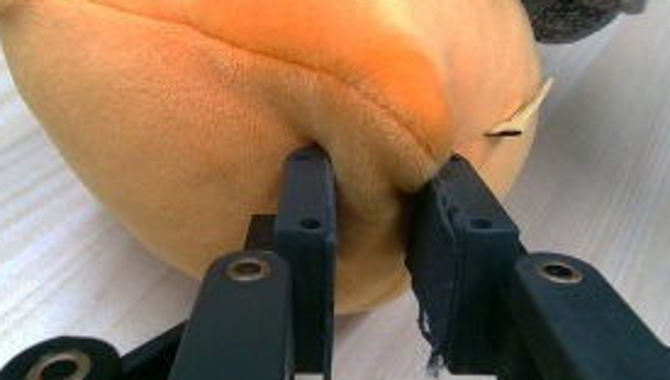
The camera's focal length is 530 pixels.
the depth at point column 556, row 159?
~0.225 m

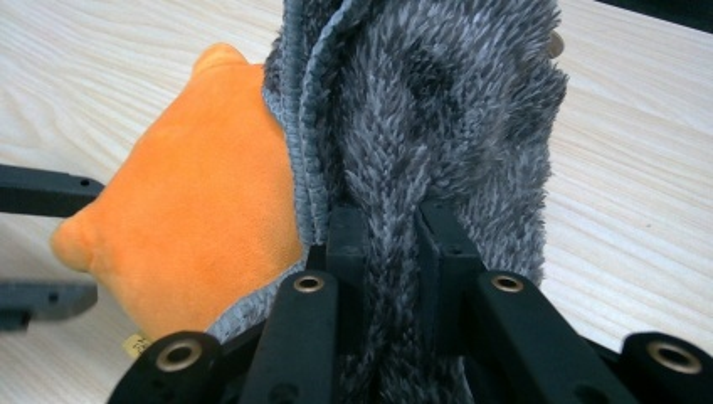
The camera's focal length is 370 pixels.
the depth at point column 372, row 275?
~0.088 m

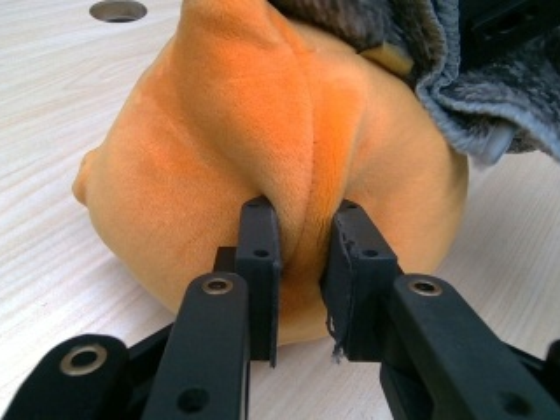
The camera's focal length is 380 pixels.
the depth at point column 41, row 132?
~0.223 m

